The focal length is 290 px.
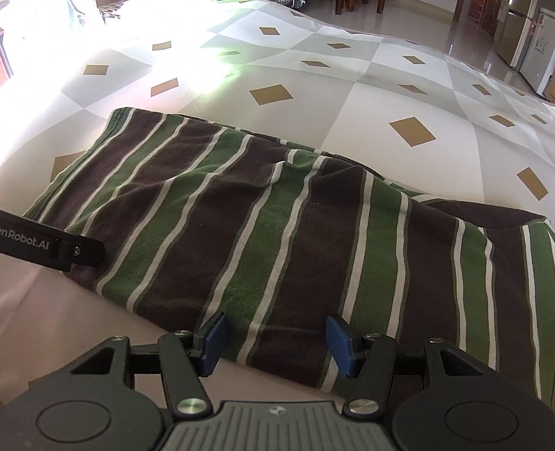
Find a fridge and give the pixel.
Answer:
(525,23)

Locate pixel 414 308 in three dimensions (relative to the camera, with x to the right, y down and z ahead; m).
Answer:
(0.083, 0.049, 0.157)

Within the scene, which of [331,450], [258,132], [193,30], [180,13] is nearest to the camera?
[331,450]

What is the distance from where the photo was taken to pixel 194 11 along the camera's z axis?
65.0 centimetres

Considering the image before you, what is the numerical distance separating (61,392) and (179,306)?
11.6 cm

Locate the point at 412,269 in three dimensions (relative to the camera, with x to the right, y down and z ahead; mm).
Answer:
(87, 27, 174)

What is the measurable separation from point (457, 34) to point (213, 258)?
3.425m

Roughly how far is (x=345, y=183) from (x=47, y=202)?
27.3 centimetres

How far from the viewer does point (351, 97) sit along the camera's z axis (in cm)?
33.0

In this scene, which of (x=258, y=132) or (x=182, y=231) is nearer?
(x=182, y=231)

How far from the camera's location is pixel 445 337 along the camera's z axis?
14.5 centimetres

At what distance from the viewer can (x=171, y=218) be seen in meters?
0.202

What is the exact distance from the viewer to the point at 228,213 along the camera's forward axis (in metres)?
0.204

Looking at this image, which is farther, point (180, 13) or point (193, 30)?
point (180, 13)

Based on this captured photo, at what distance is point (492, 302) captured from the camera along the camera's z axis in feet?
0.521

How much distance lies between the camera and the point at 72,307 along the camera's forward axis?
0.165 metres

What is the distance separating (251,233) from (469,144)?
27.8 centimetres

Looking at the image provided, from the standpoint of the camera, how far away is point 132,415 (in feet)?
0.154
